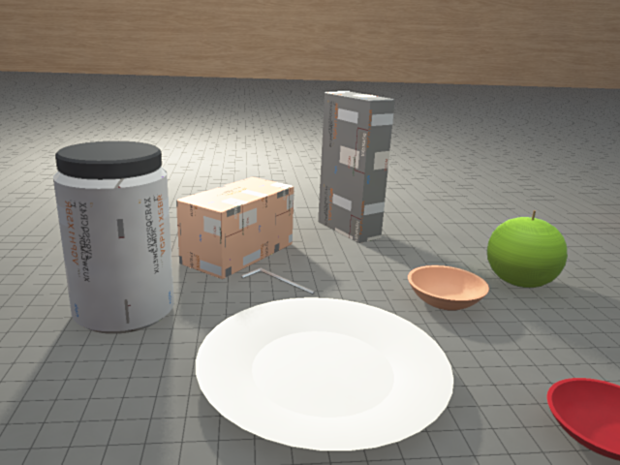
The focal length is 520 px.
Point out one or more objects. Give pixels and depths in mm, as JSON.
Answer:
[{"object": "hex key", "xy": [278, 277], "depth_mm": 544}, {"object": "box", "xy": [234, 226], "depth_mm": 536}, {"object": "jar", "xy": [114, 234], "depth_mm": 398}]

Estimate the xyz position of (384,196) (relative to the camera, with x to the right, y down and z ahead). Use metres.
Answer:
(0.093, -0.045, 0.651)

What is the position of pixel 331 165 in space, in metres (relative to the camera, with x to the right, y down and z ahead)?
(0.028, -0.087, 0.672)

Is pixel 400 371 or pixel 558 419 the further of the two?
pixel 400 371

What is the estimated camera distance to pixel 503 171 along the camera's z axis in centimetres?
105.6

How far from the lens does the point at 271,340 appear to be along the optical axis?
42.7cm

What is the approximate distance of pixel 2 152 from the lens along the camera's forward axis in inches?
40.80

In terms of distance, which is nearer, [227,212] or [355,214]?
[227,212]

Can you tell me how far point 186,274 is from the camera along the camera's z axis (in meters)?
0.546

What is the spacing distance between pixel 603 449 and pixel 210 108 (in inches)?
64.51

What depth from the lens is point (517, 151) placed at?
126.5 cm

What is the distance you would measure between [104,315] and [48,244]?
9.39 inches

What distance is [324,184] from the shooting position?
0.694 metres

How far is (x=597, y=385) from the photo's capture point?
14.68 inches

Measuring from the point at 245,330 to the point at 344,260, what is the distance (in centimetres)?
20.4

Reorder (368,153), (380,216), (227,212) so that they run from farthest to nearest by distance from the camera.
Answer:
1. (380,216)
2. (368,153)
3. (227,212)

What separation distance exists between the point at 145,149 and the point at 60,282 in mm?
191

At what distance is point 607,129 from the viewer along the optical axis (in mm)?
1676
